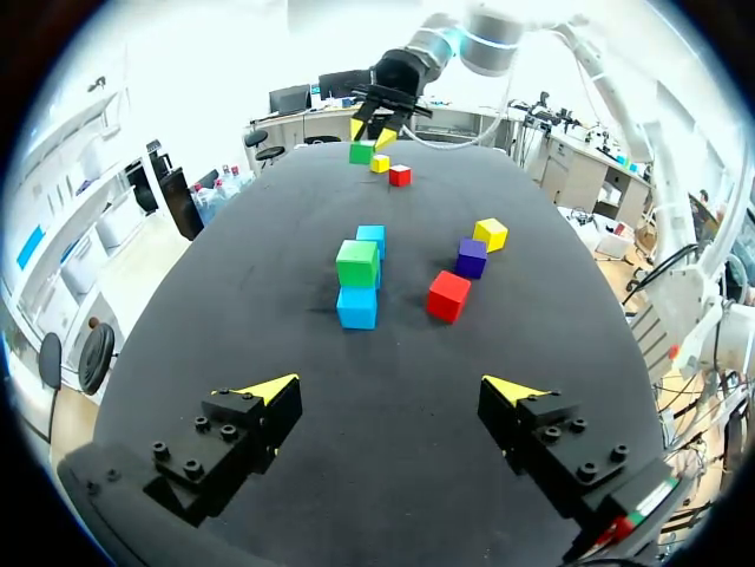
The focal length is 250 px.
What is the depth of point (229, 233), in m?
0.347
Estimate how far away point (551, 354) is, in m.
0.196
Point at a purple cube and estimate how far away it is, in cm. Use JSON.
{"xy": [473, 251], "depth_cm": 25.0}
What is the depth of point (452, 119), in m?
2.322
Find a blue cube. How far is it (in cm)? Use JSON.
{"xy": [358, 301], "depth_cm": 20.5}
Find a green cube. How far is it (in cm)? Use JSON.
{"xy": [358, 260], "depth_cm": 19.7}
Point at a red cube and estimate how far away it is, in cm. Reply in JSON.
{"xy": [450, 289], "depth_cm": 21.4}
